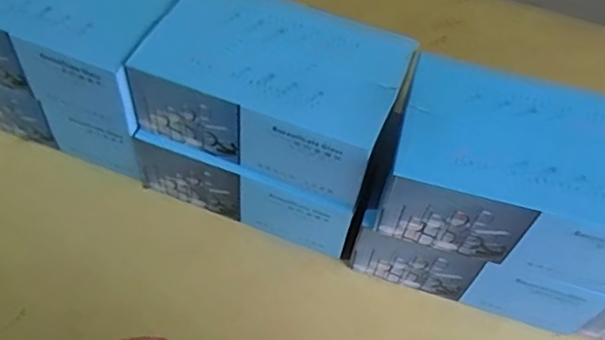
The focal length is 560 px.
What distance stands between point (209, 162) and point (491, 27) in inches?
26.09

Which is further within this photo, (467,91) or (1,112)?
(1,112)

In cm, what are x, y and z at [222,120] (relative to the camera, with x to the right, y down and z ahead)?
(-9.2, -5.6, 64.2)

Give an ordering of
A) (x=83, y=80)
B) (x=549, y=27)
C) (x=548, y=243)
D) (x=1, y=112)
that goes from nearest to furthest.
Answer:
(x=548, y=243) < (x=83, y=80) < (x=1, y=112) < (x=549, y=27)

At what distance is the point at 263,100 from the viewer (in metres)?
0.619

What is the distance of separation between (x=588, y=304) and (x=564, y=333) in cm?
6.7

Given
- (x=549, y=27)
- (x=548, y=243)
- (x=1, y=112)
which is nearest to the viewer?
(x=548, y=243)

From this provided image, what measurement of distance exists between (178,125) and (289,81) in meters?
0.148

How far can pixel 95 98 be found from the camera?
69.4 centimetres

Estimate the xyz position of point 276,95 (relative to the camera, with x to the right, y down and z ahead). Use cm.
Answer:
(-2.9, -8.2, 62.5)

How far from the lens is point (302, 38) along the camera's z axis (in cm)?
68.5

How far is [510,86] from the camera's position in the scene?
65.4cm

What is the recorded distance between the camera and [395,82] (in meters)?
0.654

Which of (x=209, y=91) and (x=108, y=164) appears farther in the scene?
(x=108, y=164)

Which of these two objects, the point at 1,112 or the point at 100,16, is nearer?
the point at 100,16

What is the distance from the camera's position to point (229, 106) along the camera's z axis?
620mm

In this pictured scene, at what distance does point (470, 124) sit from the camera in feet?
2.014

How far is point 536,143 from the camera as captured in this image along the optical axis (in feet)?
1.987

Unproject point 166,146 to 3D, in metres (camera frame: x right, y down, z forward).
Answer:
(-0.175, -0.029, 0.715)

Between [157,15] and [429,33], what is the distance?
58.1 cm

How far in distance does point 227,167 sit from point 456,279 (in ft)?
1.035

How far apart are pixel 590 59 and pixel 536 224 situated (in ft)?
1.967

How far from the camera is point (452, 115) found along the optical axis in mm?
618
